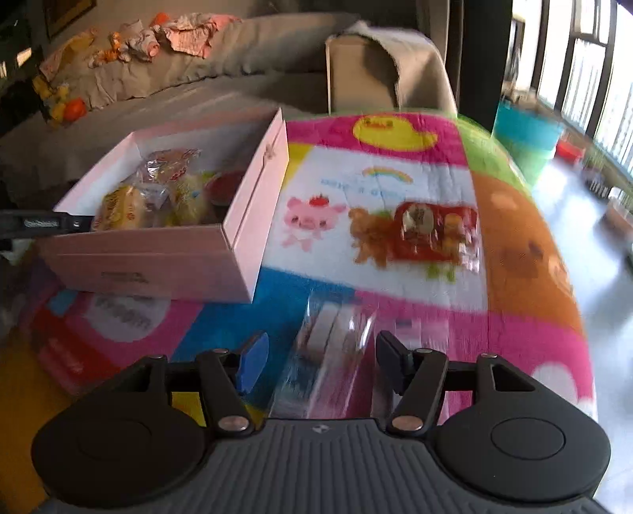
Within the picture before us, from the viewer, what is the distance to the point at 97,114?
1068 millimetres

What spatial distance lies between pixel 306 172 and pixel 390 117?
0.220m

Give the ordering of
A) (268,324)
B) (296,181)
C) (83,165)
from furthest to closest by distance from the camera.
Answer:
(83,165), (296,181), (268,324)

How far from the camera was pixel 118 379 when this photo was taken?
0.068 metres

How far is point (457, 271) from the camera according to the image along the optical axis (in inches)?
8.34

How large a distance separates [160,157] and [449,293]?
324 millimetres

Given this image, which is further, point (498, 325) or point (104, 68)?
point (104, 68)

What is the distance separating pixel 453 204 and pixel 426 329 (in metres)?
0.149

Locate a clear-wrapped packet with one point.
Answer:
[332,344]

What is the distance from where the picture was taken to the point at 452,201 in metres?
0.273

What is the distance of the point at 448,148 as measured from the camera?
35.0cm

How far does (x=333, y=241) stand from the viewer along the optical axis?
239 mm

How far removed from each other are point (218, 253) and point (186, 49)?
1.444 meters

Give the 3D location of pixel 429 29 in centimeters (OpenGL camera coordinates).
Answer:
(35.7, 78.9, -69.1)

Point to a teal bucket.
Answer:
[526,131]

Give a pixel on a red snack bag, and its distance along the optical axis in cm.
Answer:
(435,233), 23.2 cm

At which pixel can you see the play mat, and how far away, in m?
(514,222), 0.247 m

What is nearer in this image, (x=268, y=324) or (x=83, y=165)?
(x=268, y=324)

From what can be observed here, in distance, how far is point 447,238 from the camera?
22.9 cm

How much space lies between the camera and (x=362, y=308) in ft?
0.642

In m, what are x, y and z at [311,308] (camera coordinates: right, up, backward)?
(-0.007, -0.027, -0.196)

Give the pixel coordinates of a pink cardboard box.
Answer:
(166,257)
